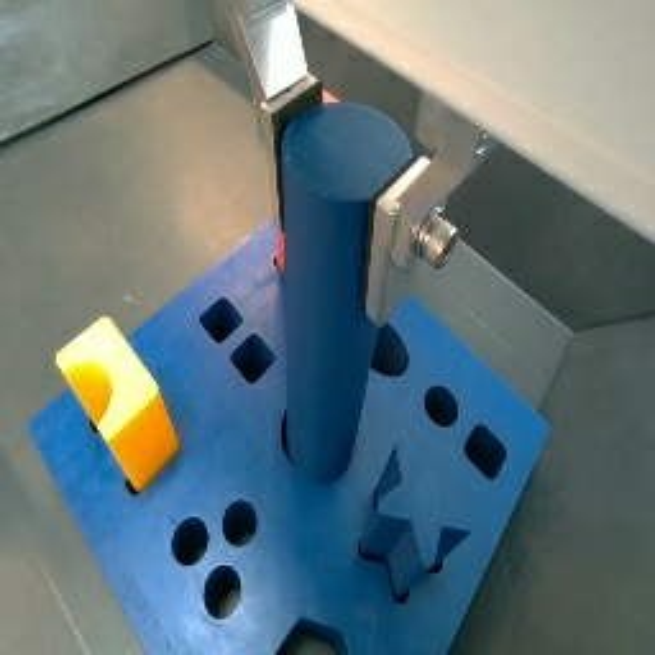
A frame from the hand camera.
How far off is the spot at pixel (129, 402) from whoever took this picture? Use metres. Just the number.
0.187
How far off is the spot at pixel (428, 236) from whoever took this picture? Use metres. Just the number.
0.110
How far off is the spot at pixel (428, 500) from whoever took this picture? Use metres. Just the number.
0.178
